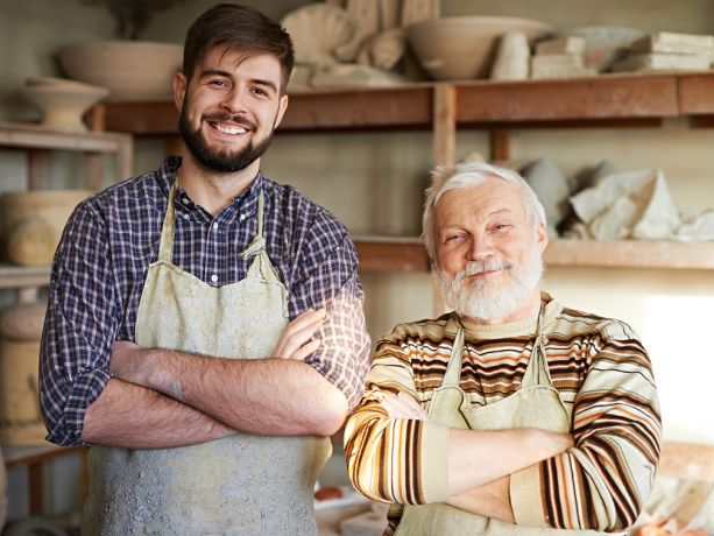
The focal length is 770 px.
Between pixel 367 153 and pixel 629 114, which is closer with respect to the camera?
pixel 629 114

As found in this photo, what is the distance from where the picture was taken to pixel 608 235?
8.43 ft

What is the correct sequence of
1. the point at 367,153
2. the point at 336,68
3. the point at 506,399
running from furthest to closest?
the point at 367,153 → the point at 336,68 → the point at 506,399

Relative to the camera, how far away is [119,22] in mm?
3900

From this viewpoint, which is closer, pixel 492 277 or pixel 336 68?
pixel 492 277

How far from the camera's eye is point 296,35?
3198mm

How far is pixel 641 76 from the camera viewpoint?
8.03ft

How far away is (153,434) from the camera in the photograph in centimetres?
138

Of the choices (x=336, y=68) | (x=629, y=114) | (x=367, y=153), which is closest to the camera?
(x=629, y=114)

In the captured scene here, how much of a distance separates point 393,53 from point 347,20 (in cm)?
26

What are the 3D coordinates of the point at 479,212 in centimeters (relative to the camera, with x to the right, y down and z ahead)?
(24, -11, 149)

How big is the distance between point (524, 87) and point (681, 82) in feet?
1.60

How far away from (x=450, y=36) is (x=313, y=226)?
1.50m

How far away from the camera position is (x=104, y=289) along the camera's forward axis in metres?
1.42

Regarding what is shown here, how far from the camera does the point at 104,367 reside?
1.38 m

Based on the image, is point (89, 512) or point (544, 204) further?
point (544, 204)

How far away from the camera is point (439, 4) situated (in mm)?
3262

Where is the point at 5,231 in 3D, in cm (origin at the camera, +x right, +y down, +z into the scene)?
(-141, -15, 308)

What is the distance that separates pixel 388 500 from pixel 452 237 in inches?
20.3

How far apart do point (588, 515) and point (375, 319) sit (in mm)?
2272

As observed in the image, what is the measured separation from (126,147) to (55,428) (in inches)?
86.9

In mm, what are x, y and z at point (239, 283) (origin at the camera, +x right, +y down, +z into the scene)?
(-226, 30, 1487)

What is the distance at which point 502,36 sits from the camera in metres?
2.68
